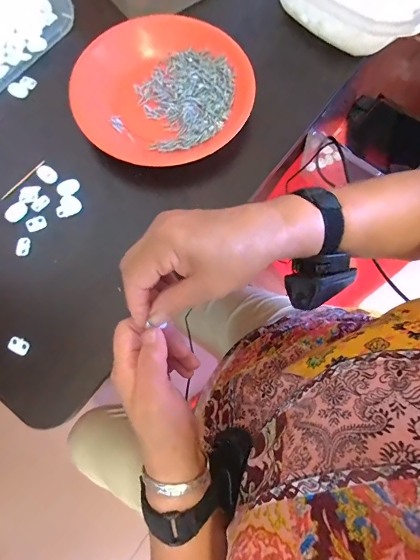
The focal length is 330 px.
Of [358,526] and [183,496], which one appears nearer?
[358,526]

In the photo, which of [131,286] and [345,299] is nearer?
[131,286]

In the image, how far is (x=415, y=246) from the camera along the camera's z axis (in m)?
0.30

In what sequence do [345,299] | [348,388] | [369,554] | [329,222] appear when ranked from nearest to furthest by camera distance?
1. [369,554]
2. [348,388]
3. [329,222]
4. [345,299]

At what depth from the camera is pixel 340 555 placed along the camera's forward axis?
0.17m

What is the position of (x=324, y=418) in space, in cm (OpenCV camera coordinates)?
(7.8, 9.5, 22.5)

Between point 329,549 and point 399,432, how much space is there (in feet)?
0.24

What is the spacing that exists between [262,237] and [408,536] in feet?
0.60

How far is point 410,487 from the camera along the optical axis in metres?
0.17

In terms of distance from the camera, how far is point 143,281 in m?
0.23

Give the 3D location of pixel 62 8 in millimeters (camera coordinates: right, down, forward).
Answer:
(-175, -323, 390)

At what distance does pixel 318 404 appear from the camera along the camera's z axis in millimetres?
234

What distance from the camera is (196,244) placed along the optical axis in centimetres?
21.7

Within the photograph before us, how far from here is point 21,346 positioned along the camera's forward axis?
0.30 meters

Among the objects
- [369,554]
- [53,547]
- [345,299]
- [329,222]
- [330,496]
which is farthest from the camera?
[53,547]

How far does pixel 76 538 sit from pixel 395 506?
128.7 centimetres

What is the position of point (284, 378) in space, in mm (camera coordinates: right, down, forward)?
(68, 89, 296)

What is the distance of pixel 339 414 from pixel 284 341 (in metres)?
0.16

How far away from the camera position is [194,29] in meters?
0.38

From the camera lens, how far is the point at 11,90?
14.73 inches

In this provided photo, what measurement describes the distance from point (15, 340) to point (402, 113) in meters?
0.75

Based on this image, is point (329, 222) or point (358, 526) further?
point (329, 222)

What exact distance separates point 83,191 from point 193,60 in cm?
20.1
